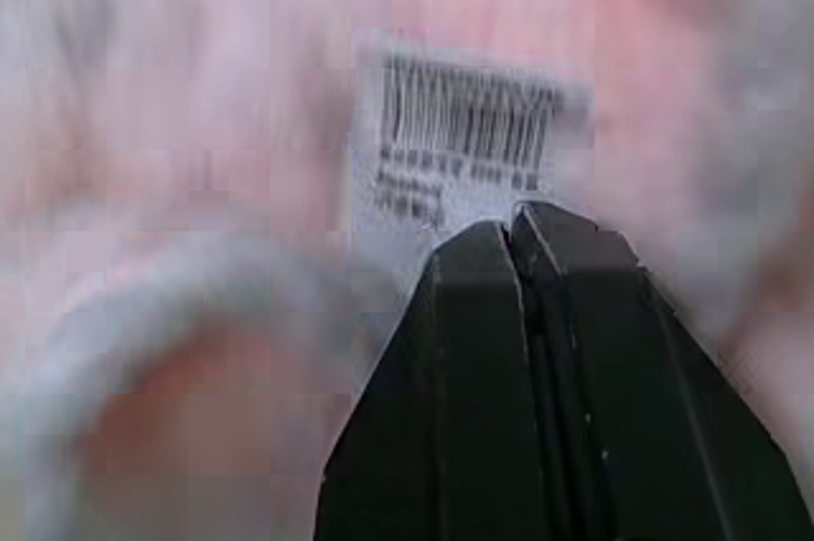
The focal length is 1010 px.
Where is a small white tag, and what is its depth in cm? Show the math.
Pixel: (459, 140)
Edges: (349, 156), (551, 197)
Size in the image = √((551 − 349)² + (197 − 156)²) = 206 px
Real size ≈ 2.3 cm
Distance = focal length × real size ÷ size in the image = 1010 × 2.3 ÷ 206 = 11.3 cm
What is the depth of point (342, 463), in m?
0.064
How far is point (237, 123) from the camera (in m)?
0.112
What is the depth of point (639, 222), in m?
0.093
